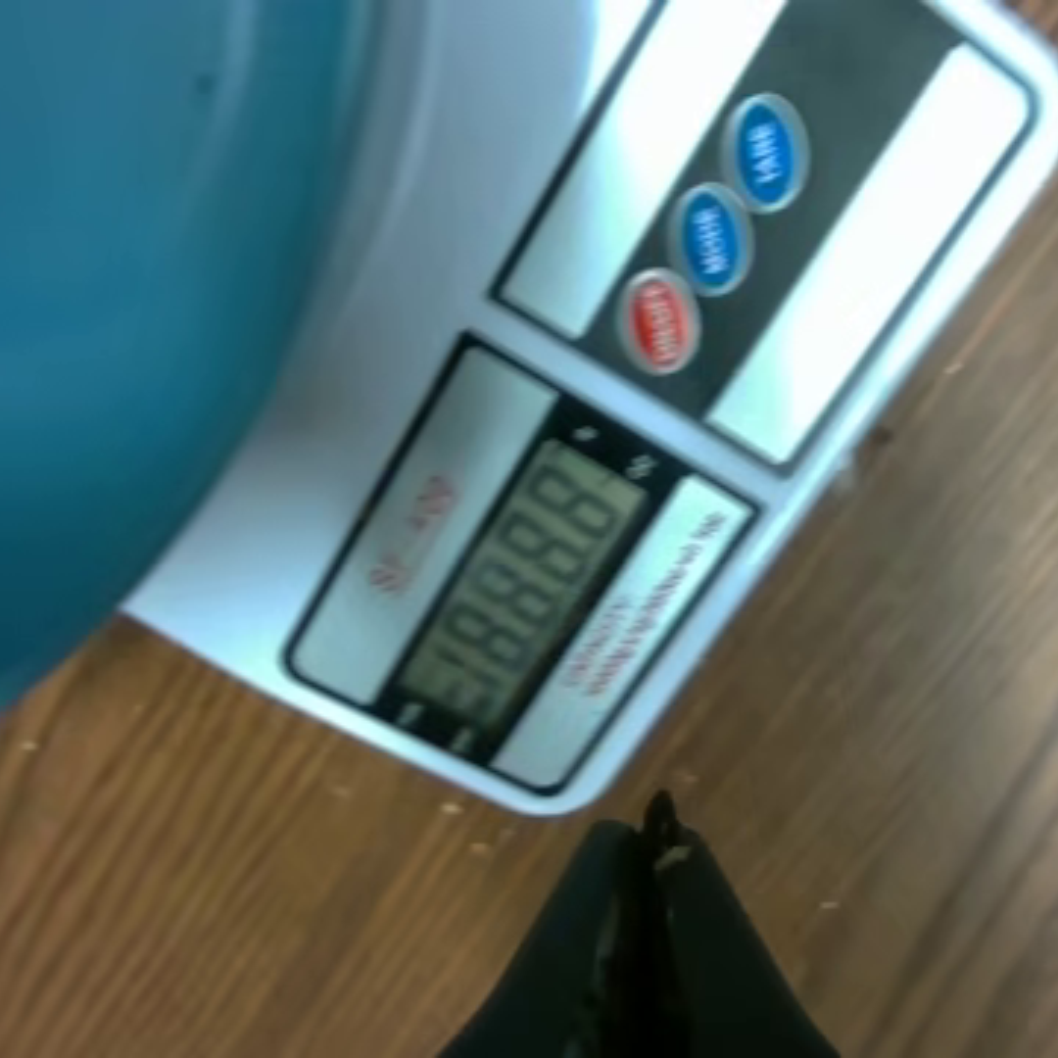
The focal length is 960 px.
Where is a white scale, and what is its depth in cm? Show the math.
Location: (689, 201)
Endpoints: (344, 213), (848, 453)
Span in pixels = √((848 - 344)² + (453 - 213)²) = 558 px
Actual span ≈ 8.5 cm
Distance = focal length · actual span / span in pixels = 960 · 8.5 / 558 = 14.6 cm
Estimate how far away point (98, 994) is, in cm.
21.3
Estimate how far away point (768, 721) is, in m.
0.186
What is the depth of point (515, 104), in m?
0.134
